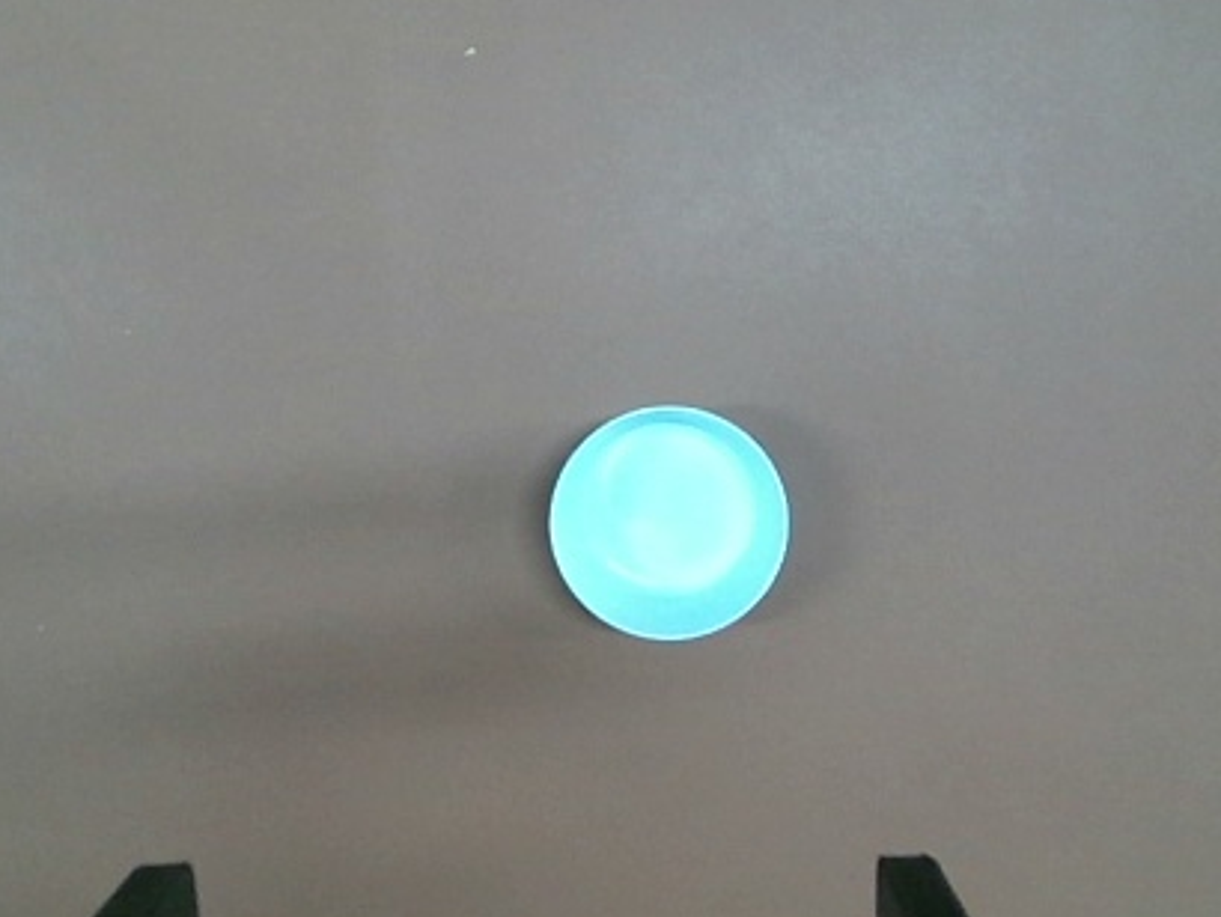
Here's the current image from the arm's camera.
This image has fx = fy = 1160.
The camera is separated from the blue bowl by sixty-two centimetres.
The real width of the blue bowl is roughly twelve centimetres.
